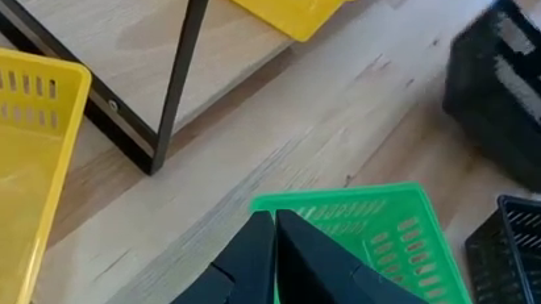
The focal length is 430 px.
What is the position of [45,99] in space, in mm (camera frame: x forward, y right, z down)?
(233, -129, -30)

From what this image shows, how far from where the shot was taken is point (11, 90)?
8.93 inches

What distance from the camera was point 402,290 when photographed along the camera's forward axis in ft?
0.220

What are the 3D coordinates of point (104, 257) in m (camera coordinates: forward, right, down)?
(0.235, -0.095, 0.060)

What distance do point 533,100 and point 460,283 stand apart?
24.7 centimetres

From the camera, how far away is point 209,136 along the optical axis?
11.79 inches

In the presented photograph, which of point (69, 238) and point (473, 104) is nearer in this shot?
point (69, 238)

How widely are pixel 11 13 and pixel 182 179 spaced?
6.15 inches

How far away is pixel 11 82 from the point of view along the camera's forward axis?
0.223 m

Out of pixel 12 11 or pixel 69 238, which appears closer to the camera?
pixel 69 238

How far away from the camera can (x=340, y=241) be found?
29.2 centimetres

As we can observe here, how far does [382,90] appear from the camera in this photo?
38.8 cm

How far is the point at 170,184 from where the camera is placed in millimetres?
271

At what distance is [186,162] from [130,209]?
5.0 cm

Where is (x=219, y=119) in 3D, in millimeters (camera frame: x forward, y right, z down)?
(309, -38, -24)

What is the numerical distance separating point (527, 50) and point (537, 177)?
0.112 meters

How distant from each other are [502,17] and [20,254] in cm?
40.3

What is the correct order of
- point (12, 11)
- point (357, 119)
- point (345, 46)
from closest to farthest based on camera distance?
point (12, 11) < point (357, 119) < point (345, 46)

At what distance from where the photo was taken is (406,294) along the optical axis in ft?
0.217

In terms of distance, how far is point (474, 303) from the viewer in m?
0.307

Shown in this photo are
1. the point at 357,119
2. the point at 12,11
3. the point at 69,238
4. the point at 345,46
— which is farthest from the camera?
the point at 345,46

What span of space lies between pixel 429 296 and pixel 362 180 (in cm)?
9.9

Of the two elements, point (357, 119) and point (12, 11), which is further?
point (357, 119)
